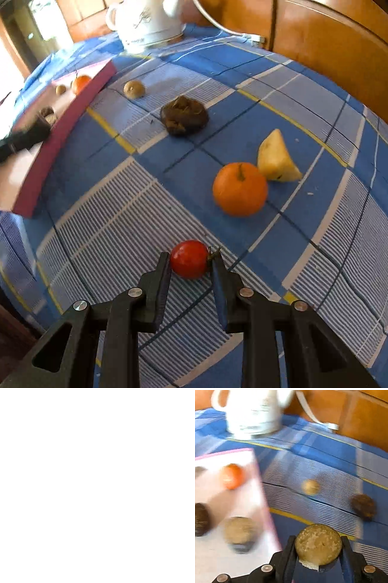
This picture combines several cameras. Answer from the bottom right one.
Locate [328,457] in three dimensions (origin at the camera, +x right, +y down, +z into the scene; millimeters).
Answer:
(85, -69, 336)

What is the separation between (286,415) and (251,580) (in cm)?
53.2

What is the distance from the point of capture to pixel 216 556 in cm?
14.9

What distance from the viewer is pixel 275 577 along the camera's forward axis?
0.070 metres

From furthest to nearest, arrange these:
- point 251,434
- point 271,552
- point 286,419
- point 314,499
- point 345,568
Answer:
point 286,419
point 251,434
point 314,499
point 271,552
point 345,568

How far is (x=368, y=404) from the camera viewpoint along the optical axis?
1.273 feet

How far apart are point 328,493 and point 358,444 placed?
272 millimetres

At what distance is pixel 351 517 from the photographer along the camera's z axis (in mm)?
218

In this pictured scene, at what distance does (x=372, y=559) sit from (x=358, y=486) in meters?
0.156

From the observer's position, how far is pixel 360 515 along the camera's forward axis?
0.211 metres

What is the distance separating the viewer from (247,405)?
0.309 m

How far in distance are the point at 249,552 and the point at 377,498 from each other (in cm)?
24.8

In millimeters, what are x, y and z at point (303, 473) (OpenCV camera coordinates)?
(22, -24, 280)

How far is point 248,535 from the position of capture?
0.147m

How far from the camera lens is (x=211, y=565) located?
14.0cm

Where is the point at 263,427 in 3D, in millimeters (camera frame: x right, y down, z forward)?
(-75, -150, 358)

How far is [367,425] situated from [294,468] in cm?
33.5

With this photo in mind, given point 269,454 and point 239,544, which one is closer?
point 239,544

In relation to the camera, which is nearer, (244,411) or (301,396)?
(244,411)

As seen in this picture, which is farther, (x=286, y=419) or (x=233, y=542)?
(x=286, y=419)

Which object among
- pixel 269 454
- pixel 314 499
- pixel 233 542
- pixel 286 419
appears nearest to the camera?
pixel 233 542

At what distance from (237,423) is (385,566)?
420mm

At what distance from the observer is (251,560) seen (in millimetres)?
153
